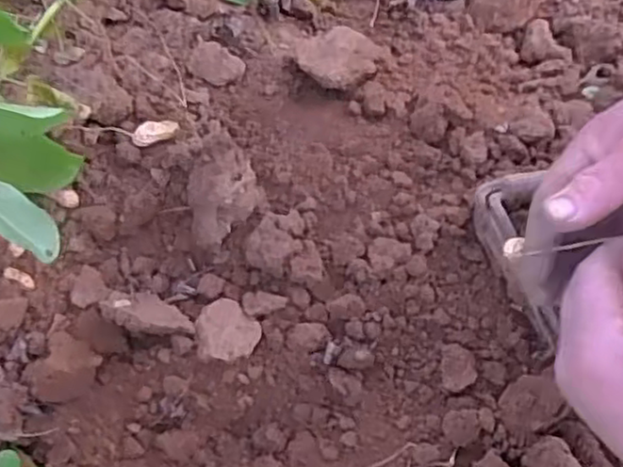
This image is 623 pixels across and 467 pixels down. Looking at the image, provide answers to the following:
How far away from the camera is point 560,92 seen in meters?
0.58

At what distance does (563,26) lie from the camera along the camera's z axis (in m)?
0.61

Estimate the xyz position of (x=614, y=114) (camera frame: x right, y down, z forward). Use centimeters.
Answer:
(14.0, -5.5, 31.0)

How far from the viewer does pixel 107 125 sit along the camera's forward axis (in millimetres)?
528

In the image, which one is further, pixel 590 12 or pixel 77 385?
pixel 590 12

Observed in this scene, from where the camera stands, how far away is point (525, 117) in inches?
21.43

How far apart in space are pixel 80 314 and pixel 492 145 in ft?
1.15

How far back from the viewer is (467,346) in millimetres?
510

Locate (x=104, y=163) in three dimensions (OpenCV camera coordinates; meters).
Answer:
(-0.163, -0.055, 0.537)

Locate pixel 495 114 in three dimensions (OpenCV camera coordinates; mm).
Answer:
(154, -100, 564)

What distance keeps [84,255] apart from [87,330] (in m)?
0.06

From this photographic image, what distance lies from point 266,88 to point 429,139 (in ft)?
0.47

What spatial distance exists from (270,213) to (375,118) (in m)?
0.12

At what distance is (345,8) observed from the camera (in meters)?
0.65

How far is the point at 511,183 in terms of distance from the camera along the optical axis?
0.48 metres

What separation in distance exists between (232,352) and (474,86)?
0.30m

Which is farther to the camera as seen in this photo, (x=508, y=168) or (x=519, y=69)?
(x=519, y=69)

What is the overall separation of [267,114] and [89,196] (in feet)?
0.52

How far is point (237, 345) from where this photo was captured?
1.711 ft

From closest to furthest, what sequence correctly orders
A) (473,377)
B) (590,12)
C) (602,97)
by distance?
(473,377)
(602,97)
(590,12)

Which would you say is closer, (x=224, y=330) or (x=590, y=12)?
(x=224, y=330)

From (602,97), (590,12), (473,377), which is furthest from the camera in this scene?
(590,12)

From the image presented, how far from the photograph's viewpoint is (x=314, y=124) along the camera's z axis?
0.56 metres
